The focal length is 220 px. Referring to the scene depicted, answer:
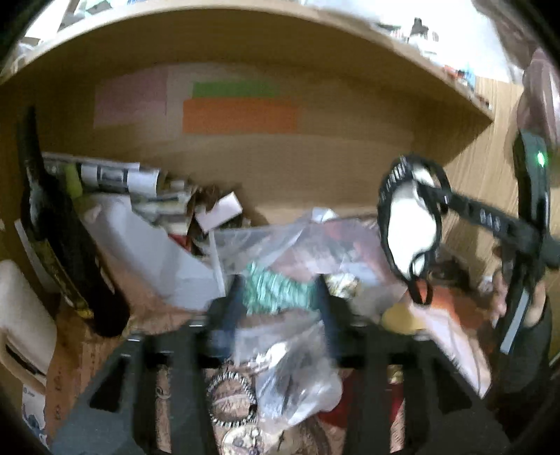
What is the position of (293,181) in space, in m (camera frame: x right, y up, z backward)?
(0.028, 0.090, -0.427)

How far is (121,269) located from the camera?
197mm

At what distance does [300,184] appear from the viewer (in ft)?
1.429

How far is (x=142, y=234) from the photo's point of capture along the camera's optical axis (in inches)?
9.42

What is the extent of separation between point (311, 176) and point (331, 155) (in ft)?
0.206

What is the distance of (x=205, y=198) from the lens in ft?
1.084

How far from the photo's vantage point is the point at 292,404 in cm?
15.2

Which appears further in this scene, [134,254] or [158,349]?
[134,254]

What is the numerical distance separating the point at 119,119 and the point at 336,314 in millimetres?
413

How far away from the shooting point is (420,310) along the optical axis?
10.79 inches

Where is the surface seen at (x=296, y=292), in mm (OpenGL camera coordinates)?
(23, -87, -272)

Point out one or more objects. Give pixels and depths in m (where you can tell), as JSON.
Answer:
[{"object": "teal knitted cloth", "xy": [273, 286], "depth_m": 0.271}, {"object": "white bin", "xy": [147, 245], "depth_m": 0.243}, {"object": "dark bottle", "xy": [66, 245]}, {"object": "clear plastic bag", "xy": [298, 377]}]

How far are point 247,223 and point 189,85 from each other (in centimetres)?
26.5

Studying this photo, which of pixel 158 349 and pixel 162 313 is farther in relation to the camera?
pixel 162 313

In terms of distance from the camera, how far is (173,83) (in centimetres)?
26.4

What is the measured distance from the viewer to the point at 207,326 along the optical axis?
7.6 cm

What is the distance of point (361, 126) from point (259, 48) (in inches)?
10.88
